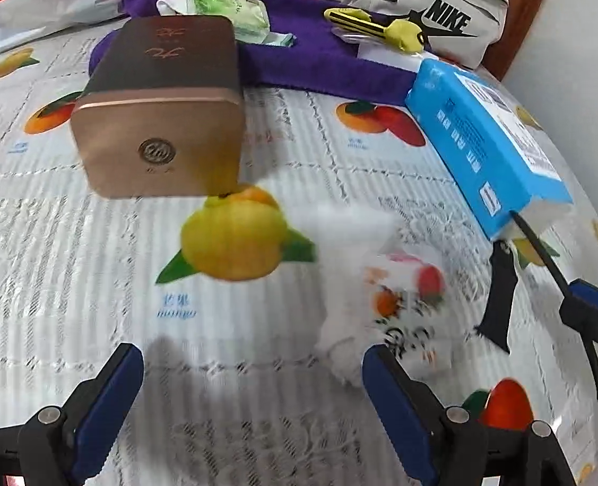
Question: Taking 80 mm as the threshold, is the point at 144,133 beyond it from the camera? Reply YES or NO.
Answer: YES

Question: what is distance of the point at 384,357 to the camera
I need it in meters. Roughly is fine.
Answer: 0.10 m

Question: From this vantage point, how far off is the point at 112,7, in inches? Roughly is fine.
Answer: 11 in

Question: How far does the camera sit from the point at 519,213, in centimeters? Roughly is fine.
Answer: 18 cm

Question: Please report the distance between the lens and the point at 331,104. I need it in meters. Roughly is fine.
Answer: 0.25 m

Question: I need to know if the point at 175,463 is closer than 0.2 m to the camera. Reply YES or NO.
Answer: YES

